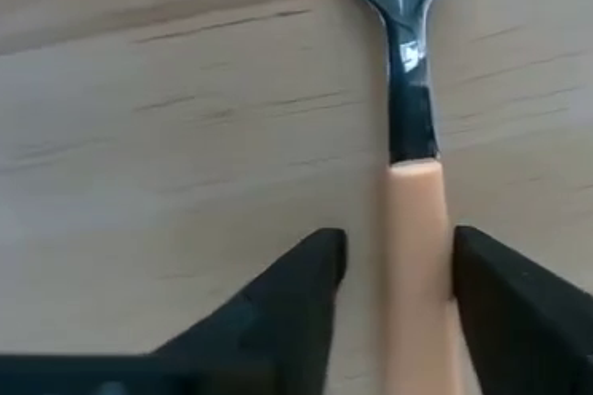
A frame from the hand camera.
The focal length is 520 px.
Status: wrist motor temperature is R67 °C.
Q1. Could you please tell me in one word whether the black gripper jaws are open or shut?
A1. Open

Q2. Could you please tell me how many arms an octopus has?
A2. Eight arms

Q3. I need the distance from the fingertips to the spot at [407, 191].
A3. 2.6 centimetres

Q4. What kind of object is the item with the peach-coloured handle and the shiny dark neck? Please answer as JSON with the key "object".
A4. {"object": "utensil"}

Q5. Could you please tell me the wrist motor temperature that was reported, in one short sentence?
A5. The wrist motor temperature is R67 °C.

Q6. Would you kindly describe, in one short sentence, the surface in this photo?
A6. It is a light wooden surface with visible grain.

